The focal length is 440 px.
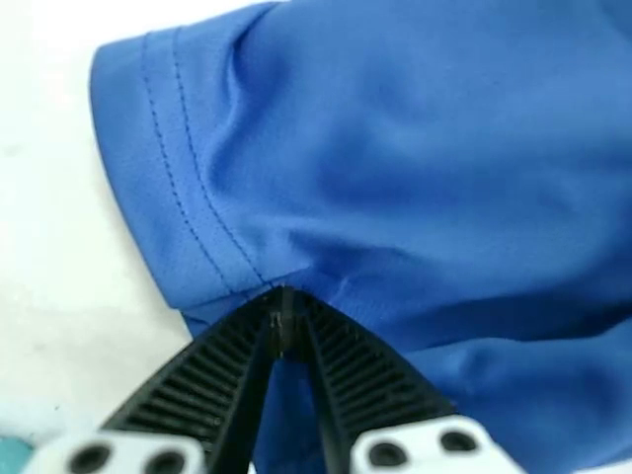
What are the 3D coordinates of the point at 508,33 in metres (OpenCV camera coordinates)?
(0.049, -0.052, 0.114)

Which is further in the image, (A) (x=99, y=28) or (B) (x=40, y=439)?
(B) (x=40, y=439)

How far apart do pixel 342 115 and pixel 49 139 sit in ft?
0.263

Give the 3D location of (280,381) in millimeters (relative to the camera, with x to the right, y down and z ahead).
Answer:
(-9, 40, 122)

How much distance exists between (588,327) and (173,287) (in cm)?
11.6

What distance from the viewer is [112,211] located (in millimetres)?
125

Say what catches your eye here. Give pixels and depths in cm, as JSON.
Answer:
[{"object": "blue shirt", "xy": [415, 157], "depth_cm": 11.8}]

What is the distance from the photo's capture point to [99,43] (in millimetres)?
117

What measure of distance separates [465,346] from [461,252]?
0.089 feet

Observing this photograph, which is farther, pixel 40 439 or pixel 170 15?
pixel 40 439

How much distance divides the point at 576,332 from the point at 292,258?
0.083 m

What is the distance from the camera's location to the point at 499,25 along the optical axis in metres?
0.113

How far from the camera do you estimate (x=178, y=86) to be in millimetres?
113

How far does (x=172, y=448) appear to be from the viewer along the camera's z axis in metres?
0.073

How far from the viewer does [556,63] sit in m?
0.115

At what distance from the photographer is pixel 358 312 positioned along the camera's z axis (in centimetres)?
12.6

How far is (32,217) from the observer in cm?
12.8
